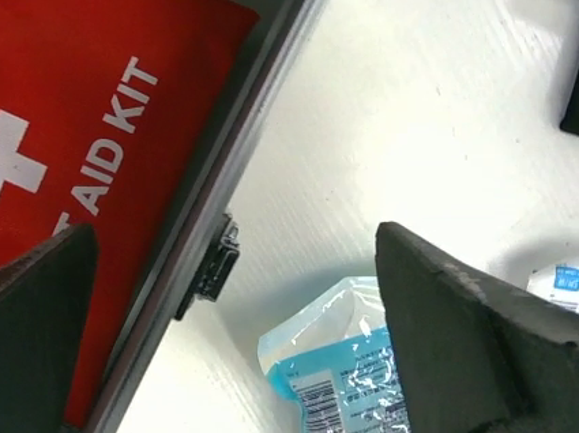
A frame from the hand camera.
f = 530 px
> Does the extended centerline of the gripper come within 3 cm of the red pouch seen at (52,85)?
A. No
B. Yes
A
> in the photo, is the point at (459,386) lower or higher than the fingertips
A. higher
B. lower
B
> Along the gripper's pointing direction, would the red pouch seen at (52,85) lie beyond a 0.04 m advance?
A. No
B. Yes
B
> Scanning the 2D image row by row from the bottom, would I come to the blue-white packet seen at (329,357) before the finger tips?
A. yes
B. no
A
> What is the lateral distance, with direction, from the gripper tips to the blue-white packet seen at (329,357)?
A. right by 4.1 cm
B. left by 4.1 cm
A
